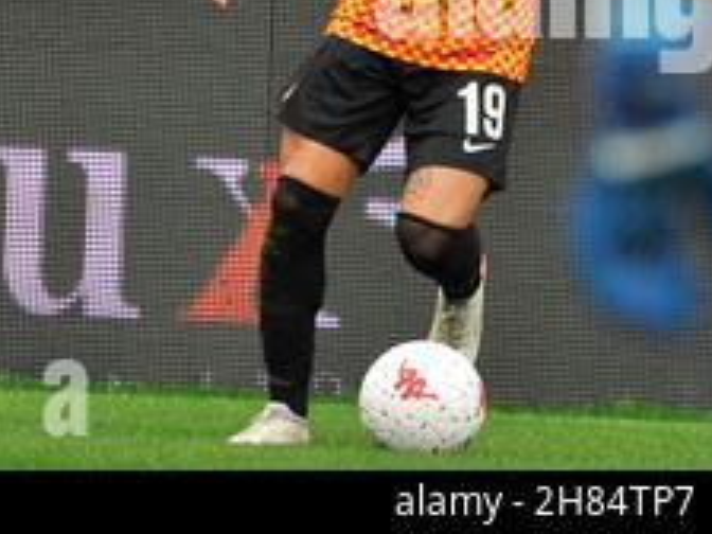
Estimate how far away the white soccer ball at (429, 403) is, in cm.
891.4
